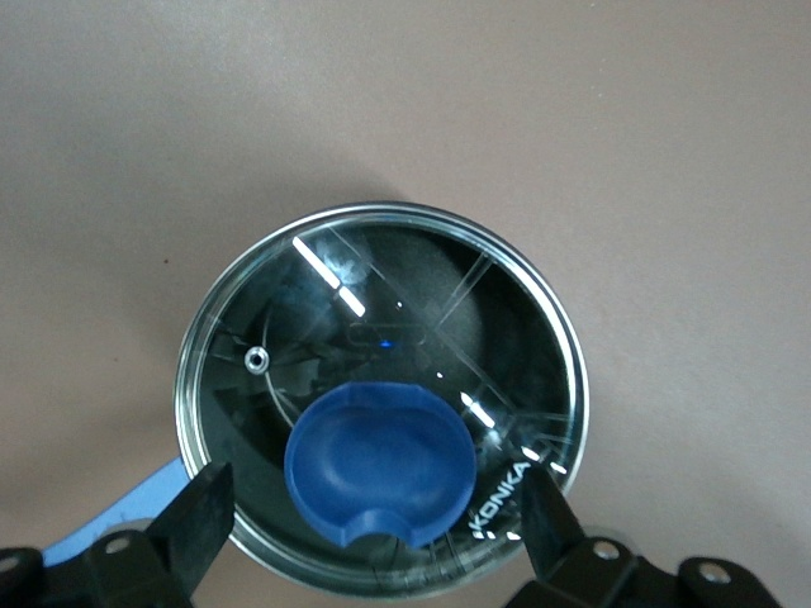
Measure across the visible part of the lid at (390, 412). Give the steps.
Physical size ≈ 16.7 cm
Edges: (275, 233), (490, 568)
Size in the image = √((490 - 275)² + (568 - 233)²) = 398 px
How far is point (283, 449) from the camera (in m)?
0.220
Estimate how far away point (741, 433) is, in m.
0.293
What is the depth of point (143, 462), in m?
0.293
